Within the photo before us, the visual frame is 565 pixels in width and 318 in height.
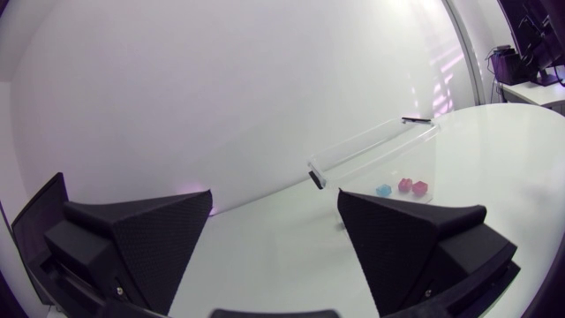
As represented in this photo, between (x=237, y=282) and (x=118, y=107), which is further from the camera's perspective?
(x=118, y=107)

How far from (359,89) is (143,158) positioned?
994mm

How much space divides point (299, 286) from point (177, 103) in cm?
74.9

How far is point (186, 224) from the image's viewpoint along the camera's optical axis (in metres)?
0.079

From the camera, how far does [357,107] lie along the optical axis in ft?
2.604

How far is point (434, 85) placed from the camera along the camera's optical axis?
2.659 feet

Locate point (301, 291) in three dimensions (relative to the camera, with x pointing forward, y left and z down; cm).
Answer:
(29.5, -5.0, 27.1)

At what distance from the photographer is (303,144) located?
798mm

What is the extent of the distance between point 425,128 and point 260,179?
62.5 cm

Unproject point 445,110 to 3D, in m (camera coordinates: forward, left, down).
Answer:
(0.836, -0.995, -0.193)

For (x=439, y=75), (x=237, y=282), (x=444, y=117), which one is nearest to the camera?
(x=237, y=282)

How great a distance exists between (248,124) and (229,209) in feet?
1.226

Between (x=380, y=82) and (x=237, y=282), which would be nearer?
(x=237, y=282)

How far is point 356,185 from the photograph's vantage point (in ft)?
1.016

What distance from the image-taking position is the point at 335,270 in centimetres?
31.4

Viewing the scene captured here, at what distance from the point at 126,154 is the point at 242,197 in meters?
0.579

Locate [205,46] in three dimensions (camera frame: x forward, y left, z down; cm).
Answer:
(70.7, 27.9, -39.5)

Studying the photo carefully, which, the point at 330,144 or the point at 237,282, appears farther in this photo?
the point at 330,144

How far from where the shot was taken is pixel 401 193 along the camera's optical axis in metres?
0.329

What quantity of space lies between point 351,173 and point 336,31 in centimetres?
70.4

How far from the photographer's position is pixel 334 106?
786 millimetres

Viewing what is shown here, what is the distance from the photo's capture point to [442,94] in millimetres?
822

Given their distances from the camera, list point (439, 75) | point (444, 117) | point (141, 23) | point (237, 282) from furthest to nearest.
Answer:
point (439, 75) → point (444, 117) → point (141, 23) → point (237, 282)
